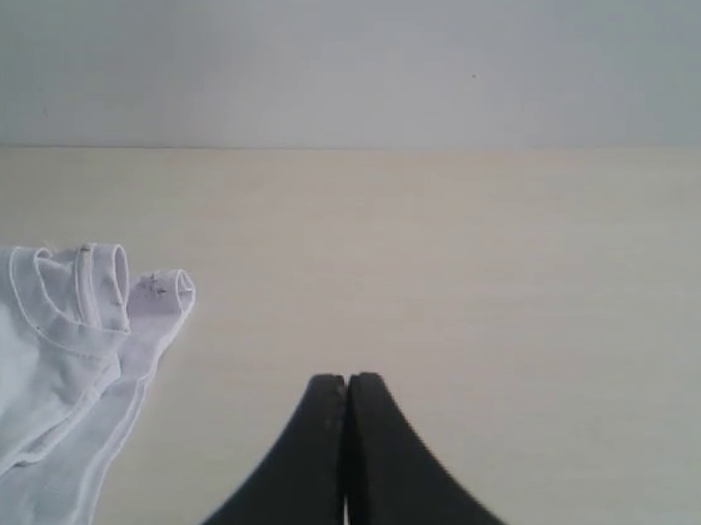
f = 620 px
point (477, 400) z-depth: 36.5cm
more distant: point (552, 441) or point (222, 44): point (222, 44)
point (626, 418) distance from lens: 35.5cm
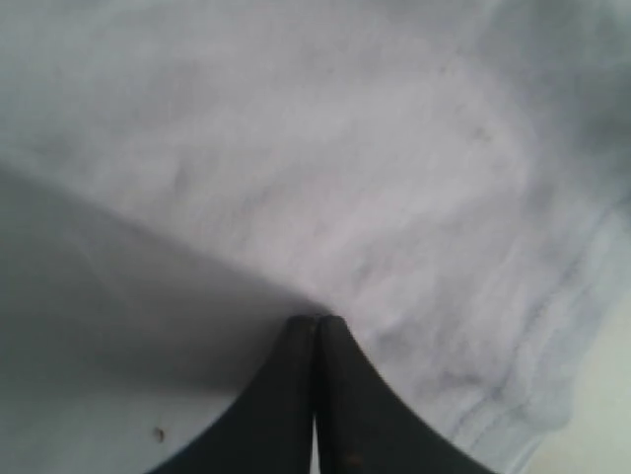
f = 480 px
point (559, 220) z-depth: 12.8cm
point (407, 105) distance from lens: 11.8cm
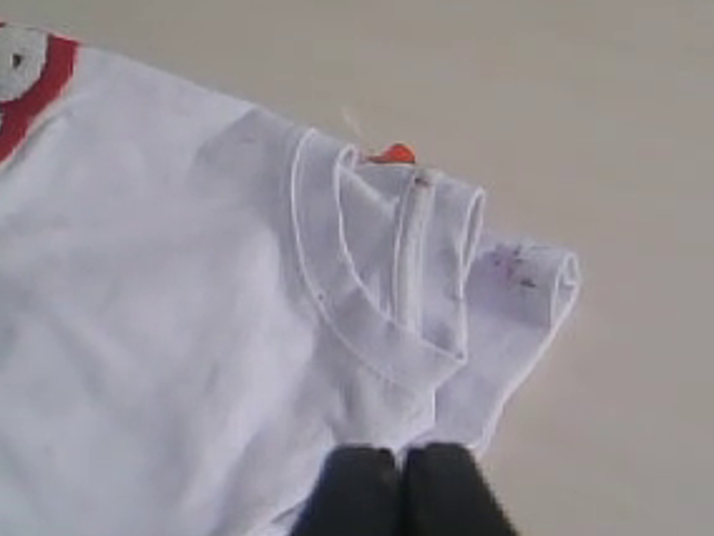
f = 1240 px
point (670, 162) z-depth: 53.9cm
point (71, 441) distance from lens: 41.4cm
